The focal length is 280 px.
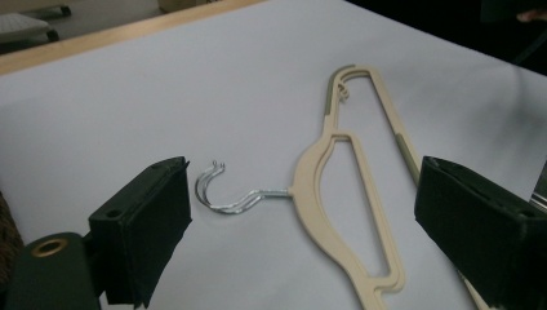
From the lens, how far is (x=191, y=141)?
0.912ft

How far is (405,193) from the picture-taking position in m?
0.25

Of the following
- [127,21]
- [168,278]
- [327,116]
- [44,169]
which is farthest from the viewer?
[127,21]

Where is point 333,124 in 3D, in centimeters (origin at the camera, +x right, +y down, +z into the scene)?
(6.4, -3.3, 30.2)

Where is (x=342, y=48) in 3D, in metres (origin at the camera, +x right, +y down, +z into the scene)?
(0.106, -0.165, 0.433)

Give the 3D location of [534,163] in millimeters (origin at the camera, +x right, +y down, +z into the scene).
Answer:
(272, 9, 290)

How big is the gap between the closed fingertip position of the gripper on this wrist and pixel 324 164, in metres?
0.16

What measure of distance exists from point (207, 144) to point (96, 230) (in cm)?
22.0

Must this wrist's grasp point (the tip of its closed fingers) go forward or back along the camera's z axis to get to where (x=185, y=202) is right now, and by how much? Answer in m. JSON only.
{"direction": "back", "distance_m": 0.024}

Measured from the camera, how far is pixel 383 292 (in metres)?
0.19

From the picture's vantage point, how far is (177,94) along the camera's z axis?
327mm

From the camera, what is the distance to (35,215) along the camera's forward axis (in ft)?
0.70

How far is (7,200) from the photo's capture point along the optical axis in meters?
0.22

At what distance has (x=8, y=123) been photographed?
275 mm

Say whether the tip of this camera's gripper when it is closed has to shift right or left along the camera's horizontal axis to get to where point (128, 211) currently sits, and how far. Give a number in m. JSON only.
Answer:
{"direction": "left", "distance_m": 0.043}

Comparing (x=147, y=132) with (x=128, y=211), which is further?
(x=147, y=132)

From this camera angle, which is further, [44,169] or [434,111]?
[434,111]

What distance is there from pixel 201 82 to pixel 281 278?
0.25 metres

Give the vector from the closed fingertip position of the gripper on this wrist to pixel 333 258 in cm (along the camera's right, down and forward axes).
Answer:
(3.5, 7.0, 9.4)

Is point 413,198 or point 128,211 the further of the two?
point 413,198

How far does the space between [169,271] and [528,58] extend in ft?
1.86

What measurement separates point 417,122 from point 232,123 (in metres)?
0.21

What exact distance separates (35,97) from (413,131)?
1.378ft

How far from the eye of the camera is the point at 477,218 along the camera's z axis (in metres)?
0.07

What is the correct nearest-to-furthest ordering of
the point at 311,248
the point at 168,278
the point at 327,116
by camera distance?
the point at 168,278 → the point at 311,248 → the point at 327,116

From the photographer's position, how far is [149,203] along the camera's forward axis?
0.227 ft

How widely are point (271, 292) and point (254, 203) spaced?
7.2 centimetres
